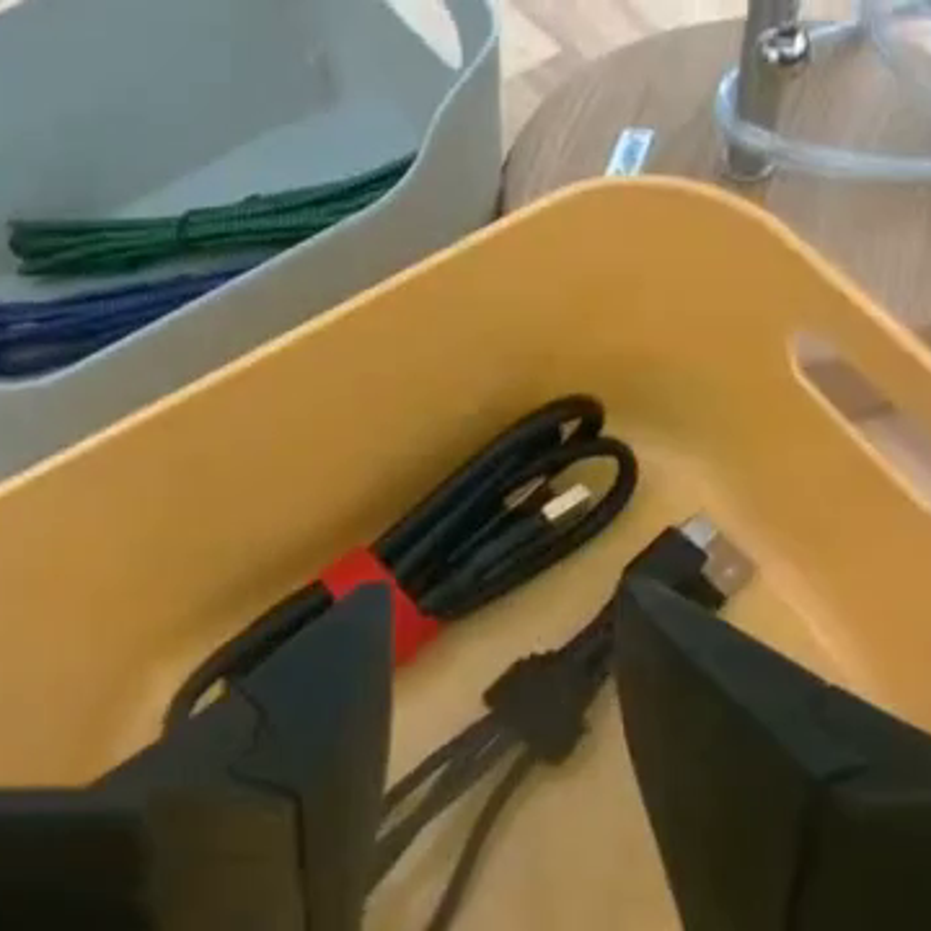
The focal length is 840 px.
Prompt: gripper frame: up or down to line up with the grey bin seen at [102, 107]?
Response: Up

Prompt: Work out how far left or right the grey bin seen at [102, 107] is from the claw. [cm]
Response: 13.3 cm left

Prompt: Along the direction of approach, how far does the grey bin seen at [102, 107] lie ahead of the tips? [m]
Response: Approx. 0.240 m

